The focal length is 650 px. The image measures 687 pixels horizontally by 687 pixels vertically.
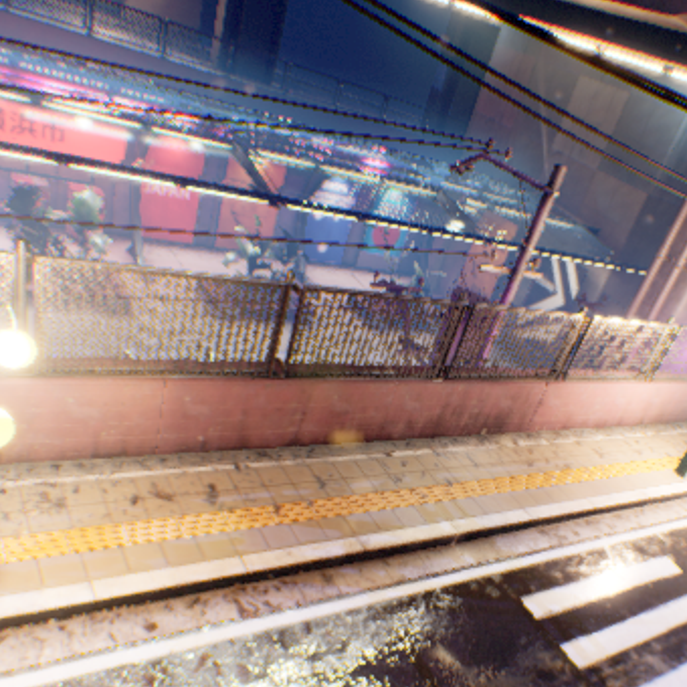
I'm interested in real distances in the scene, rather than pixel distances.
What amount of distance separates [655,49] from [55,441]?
15973mm

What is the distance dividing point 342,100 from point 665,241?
4062 centimetres

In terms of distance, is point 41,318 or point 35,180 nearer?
point 41,318

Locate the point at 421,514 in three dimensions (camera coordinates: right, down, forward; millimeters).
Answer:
(1001, 2201, 7945)

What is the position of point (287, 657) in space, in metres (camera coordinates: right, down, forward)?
(-0.52, 2.95, 5.77)

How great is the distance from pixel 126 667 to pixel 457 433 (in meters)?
5.97

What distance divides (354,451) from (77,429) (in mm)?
3391

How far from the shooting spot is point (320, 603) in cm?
648

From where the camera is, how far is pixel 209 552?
6.53 meters

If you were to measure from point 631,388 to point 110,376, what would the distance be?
29.5ft

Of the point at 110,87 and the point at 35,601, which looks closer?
the point at 35,601

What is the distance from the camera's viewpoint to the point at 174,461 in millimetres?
7715

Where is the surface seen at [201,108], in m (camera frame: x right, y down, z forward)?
(-3.98, -6.69, 21.89)

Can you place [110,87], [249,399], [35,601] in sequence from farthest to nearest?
[110,87] > [249,399] > [35,601]

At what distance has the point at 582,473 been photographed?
10.0 metres

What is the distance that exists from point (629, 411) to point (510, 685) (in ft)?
24.5

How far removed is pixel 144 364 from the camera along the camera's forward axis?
23.3 ft

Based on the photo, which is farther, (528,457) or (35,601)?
(528,457)

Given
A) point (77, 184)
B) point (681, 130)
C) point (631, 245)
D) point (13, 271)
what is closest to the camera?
point (13, 271)

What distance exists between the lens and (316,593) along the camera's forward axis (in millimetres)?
6584

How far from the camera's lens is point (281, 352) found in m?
25.0

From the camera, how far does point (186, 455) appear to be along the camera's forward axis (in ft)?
25.8

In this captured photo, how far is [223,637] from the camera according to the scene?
5845 millimetres
